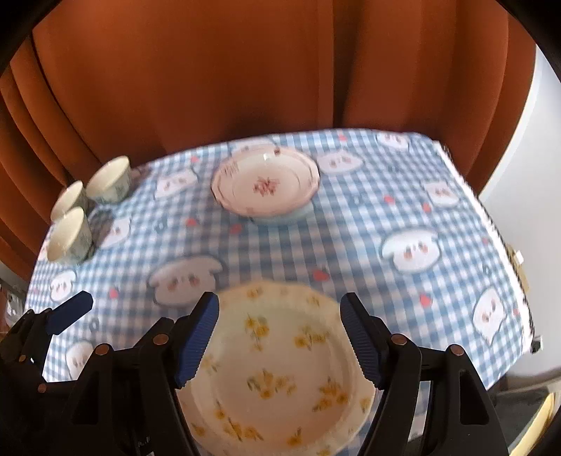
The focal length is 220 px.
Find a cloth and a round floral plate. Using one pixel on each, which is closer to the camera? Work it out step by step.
Cloth: pixel (396, 230), depth ≈ 30.4 cm
Round floral plate: pixel (265, 181), depth ≈ 36.8 cm
Depths: 30.4 < 36.8
Closer: cloth
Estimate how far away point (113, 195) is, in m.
0.338
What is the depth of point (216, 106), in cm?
37.7
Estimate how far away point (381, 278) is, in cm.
26.4
